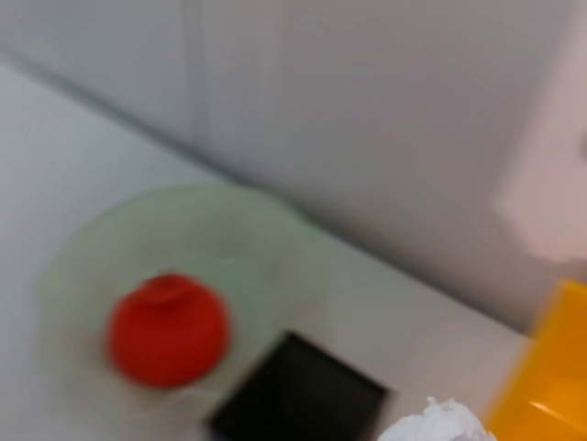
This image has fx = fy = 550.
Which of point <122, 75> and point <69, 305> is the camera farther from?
point <122, 75>

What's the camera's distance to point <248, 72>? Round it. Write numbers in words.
fifty centimetres

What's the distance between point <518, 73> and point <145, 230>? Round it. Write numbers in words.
thirty-three centimetres

